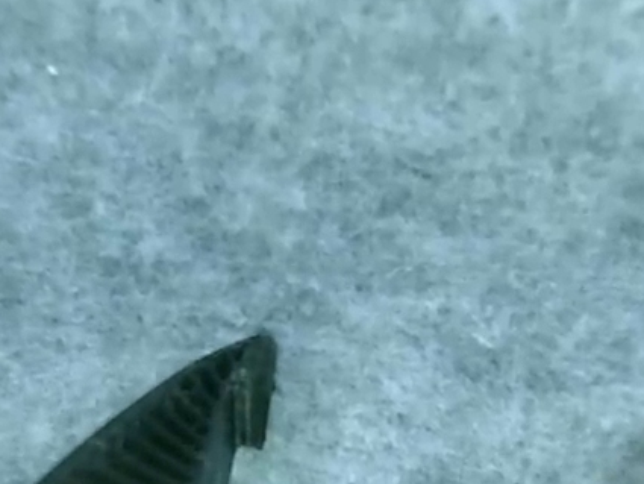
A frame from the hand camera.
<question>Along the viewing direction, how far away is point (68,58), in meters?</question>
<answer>About 0.097 m.</answer>
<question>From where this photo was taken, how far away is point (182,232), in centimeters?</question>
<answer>About 10.7 cm.</answer>
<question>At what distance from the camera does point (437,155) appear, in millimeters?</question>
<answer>About 102 mm.</answer>
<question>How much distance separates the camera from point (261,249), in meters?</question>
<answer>About 0.109 m.</answer>
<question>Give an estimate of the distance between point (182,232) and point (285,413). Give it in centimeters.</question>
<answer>About 3.9 cm.</answer>
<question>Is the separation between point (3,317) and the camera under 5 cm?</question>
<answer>No.</answer>
